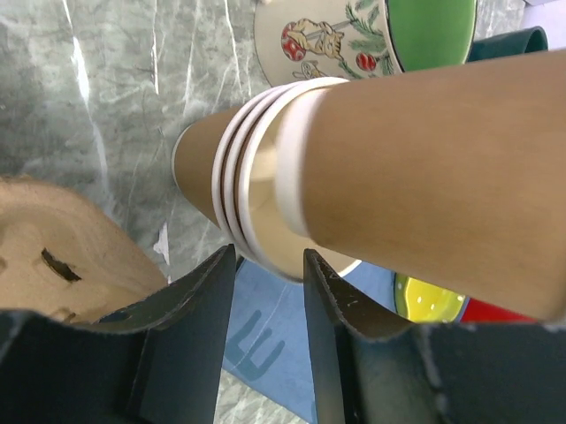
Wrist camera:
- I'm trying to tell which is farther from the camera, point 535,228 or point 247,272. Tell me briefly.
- Looks like point 247,272.
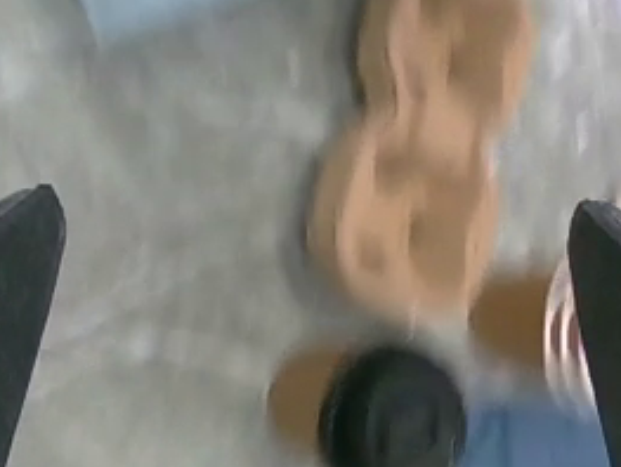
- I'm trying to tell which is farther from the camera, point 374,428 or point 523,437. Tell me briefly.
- Looks like point 523,437.
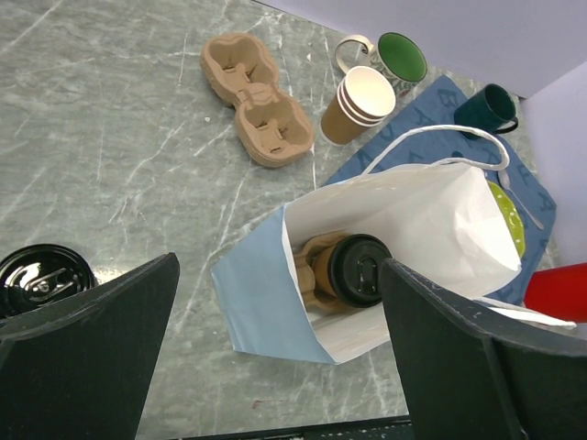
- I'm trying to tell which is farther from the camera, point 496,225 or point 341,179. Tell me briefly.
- Looks like point 341,179.
